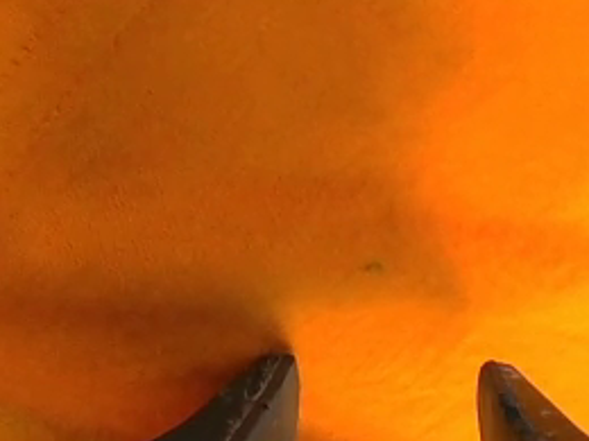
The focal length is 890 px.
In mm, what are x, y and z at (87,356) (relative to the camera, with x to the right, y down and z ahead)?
(-30, 20, 132)

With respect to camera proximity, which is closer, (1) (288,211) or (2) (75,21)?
(2) (75,21)

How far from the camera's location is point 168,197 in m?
0.12

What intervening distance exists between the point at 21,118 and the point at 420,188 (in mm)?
57

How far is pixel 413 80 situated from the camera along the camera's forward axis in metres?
0.12

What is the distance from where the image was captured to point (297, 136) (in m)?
0.12

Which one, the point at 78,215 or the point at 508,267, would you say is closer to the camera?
the point at 78,215

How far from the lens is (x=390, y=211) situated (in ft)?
0.44

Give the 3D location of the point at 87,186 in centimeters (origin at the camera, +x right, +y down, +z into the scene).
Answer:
(-2.7, -0.4, 11.9)

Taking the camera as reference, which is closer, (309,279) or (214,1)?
(214,1)

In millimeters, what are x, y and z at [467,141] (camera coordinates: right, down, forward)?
(26, -12, 133)

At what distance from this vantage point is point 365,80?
0.404ft

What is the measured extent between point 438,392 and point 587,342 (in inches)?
1.25

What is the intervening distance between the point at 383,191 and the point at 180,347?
3.9 centimetres

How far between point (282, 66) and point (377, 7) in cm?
1.5

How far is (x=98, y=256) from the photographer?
0.12m

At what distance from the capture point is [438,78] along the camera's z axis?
127 mm

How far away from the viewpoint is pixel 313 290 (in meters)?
0.14

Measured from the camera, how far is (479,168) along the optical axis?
0.14 meters

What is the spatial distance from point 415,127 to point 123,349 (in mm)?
54
